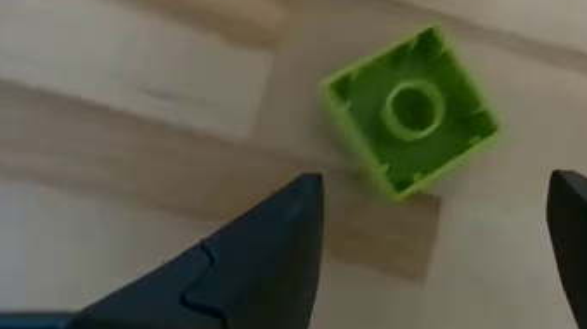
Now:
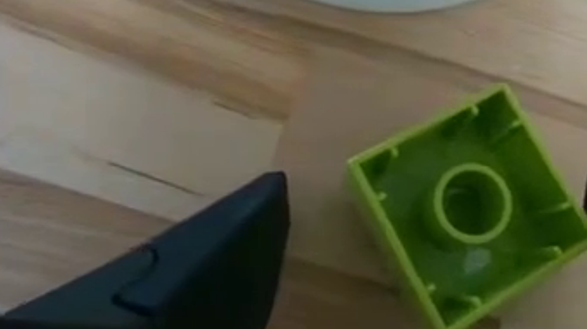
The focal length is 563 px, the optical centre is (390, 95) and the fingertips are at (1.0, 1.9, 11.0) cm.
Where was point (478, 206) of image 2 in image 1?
[419, 111]
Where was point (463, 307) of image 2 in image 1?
[410, 182]
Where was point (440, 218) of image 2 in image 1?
[392, 121]
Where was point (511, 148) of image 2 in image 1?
[441, 68]
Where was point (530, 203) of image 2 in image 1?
[456, 109]
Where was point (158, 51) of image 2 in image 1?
out of view
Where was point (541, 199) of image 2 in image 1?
[464, 106]
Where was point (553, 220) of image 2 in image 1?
[473, 120]
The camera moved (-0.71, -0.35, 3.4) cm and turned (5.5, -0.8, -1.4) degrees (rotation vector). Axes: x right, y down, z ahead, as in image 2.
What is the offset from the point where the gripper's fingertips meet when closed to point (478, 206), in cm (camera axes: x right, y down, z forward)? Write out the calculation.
In image 1: (419, 111)
Lens distortion: small
Corrected for the turn = (419, 111) rotated by (-5.5, 0.8, 1.4) degrees = (426, 166)
Shift in x = 426 - 478 = -52 px
Pixels from centre = 426 - 390 = 36 px
Depth = (focal length × move right - pixels from centre × move ahead) / shift = (563 × (-0.71) - 36 × 3.4) / (-52) = (-399.73 - 122.4) / (-52) = -522.13 / (-52) = 10.0 cm
Right of the camera = (x - centre x) × depth / focal length = (478 - 390) × 10.0 / 563 = 1.6 cm
Down from the camera = (y - centre y) × depth / focal length = (206 - 95) × 10.0 / 563 = 2.0 cm
Offset = (right, down, depth) - fingertips = (1.6, 2.0, 10.0) - (1.0, 1.9, 11.0) = (0.6, 0.1, -1.0) cm
Would the fingertips close on that exact spot? yes
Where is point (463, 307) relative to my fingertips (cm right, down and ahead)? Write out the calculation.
In image 1: (410, 182)
Lens distortion: small
Corrected for the turn = (410, 182) rotated by (-5.5, 0.8, 1.4) degrees = (416, 239)
Shift in y = 239 - 307 = -68 px
Pixels from centre = 239 - 95 = 144 px
Depth = (focal length × move down - pixels from centre × move ahead) / shift = (563 × (-0.35) - 144 × 3.4) / (-68) = (-197.05 - 489.6) / (-68) = -686.65 / (-68) = 10.1 cm
Right of the camera = (x - centre x) × depth / focal length = (463 - 390) × 10.1 / 563 = 1.3 cm
Down from the camera = (y - centre y) × depth / focal length = (307 - 95) × 10.1 / 563 = 3.8 cm
Offset = (right, down, depth) - fingertips = (1.3, 3.8, 10.1) - (1.0, 1.9, 11.0) = (0.3, 1.9, -0.9) cm
Would the fingertips close on that exact spot? maybe
